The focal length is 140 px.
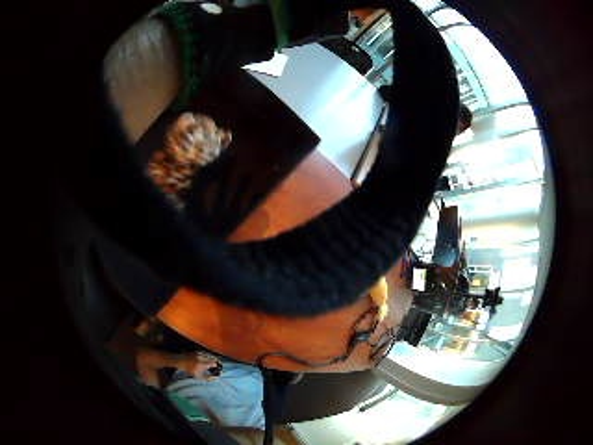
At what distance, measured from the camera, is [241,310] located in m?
0.28

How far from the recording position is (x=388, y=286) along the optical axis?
1.613 feet

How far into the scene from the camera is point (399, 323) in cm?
53.1

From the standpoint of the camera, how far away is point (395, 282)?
1.684 ft
